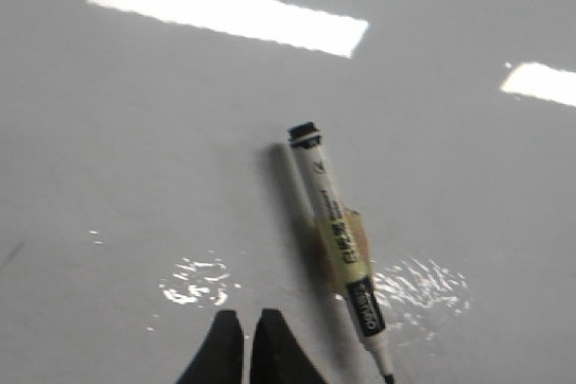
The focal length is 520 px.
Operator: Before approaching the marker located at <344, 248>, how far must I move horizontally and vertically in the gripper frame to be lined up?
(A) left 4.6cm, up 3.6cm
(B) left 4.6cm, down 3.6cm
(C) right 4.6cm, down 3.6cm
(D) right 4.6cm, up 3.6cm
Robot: (C)
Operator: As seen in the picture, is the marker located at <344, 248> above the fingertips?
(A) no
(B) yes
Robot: (B)
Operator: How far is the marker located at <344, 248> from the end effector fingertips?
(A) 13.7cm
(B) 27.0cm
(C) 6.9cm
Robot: (A)
